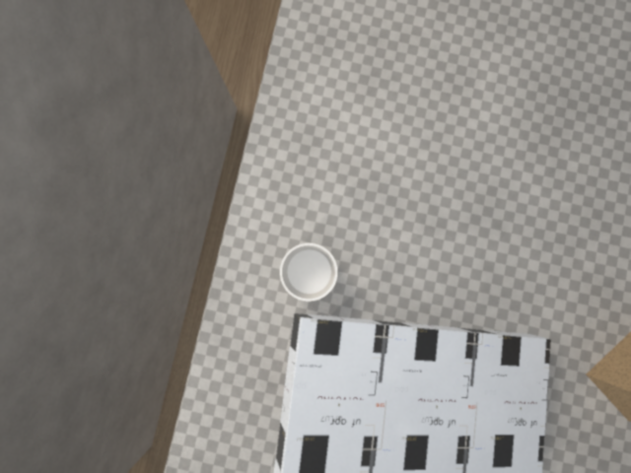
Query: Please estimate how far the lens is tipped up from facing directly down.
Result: 5°
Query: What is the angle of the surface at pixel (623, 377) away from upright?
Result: 0°
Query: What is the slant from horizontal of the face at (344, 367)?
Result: 16°
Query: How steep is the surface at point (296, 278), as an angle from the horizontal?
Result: 1°
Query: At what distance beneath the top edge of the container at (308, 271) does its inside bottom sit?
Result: 1.4 inches
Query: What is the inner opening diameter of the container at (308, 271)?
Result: 2.0 inches
